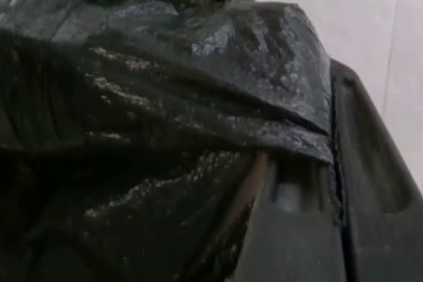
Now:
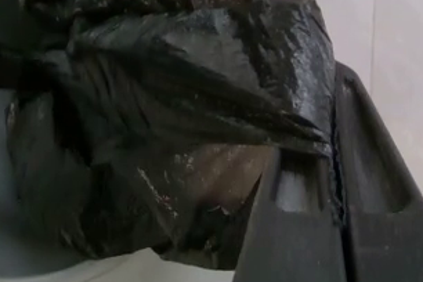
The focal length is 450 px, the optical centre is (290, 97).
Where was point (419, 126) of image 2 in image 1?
out of view
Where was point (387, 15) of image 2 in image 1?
[404, 57]
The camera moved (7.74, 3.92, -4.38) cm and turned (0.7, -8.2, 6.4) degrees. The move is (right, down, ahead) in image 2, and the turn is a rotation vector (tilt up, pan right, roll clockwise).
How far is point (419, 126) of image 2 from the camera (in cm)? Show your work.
Same point in image 1: out of view, so can't triangulate
Estimated depth: about 49.4 cm
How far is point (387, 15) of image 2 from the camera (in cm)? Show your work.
Same point in image 1: (404, 57)
Lens distortion: small
Corrected for the turn = (404, 57) rotated by (-0.7, 8.2, -6.4) degrees = (470, 44)
Shift in x = 470 - 387 = 83 px
Pixels from centre = 470 - 290 = 180 px
Depth = (focal length * move right - pixels from centre * move ahead) / shift = (450 * 7.74 - 180 * (-4.38)) / 83 = (3483 - (-788.4)) / 83 = 4271.4 / 83 = 51.5 cm
